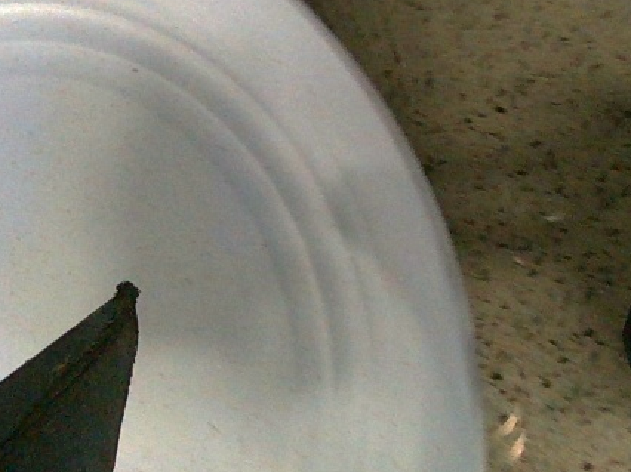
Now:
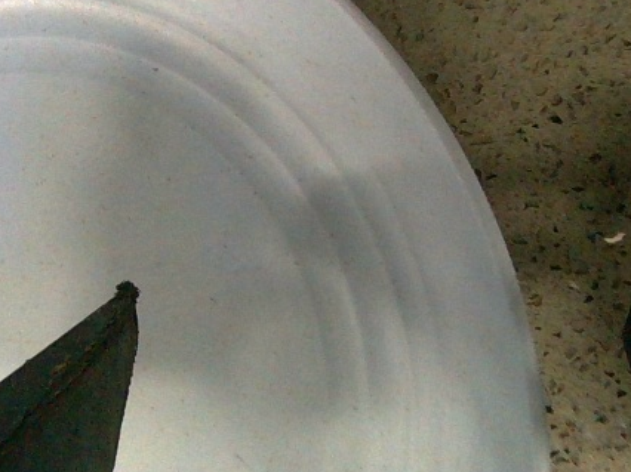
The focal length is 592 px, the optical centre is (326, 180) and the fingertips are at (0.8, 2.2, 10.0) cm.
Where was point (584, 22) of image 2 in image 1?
[523, 21]
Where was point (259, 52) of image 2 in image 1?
[229, 53]
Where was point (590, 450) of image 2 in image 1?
[536, 413]
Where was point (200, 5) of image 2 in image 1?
[175, 10]
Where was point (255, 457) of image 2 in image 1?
[228, 426]
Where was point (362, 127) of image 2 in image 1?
[321, 121]
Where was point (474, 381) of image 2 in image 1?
[423, 356]
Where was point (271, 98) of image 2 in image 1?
[242, 95]
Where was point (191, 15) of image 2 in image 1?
[167, 19]
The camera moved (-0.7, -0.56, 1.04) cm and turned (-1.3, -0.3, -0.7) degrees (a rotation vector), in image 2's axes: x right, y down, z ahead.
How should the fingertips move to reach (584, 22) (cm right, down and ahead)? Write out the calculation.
Same point in image 1: (523, 21)
Lens distortion: small
Corrected for the turn = (523, 21) rotated by (1.3, 0.3, 0.7) degrees = (530, 9)
Shift in x = 530 − 584 = -54 px
Pixels from centre = 530 − 326 = 204 px
Depth = (focal length × move right − pixels from centre × move ahead) ÷ shift = (592 × (-0.7) − 204 × 1.04) ÷ (-54) = (-414.4 − 212.16) ÷ (-54) = -626.56 ÷ (-54) = 11.6 cm
Right of the camera = (x − centre x) × depth ÷ focal length = (584 − 326) × 11.6 ÷ 592 = 5.1 cm
Down from the camera = (y − centre y) × depth ÷ focal length = (22 − 180) × 11.6 ÷ 592 = -3.1 cm
Offset = (right, down, depth) − fingertips = (5.1, -3.1, 11.6) − (0.8, 2.2, 10.0) = (4.3, -5.3, 1.6) cm
Between the fingers? no
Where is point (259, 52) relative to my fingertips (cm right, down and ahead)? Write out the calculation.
Same point in image 1: (229, 53)
Lens distortion: small
Corrected for the turn = (229, 53) rotated by (1.3, 0.3, 0.7) degrees = (233, 38)
Shift in x = 233 − 259 = -26 px
Pixels from centre = 233 − 326 = -93 px
Depth = (focal length × move right − pixels from centre × move ahead) ÷ shift = (592 × (-0.7) − (-93) × 1.04) ÷ (-26) = (-414.4 − (-96.72)) ÷ (-26) = -317.68 ÷ (-26) = 12.2 cm
Right of the camera = (x − centre x) × depth ÷ focal length = (259 − 326) × 12.2 ÷ 592 = -1.4 cm
Down from the camera = (y − centre y) × depth ÷ focal length = (52 − 180) × 12.2 ÷ 592 = -2.6 cm
Offset = (right, down, depth) − fingertips = (-1.4, -2.6, 12.2) − (0.8, 2.2, 10.0) = (-2.2, -4.8, 2.2) cm
Between the fingers? no
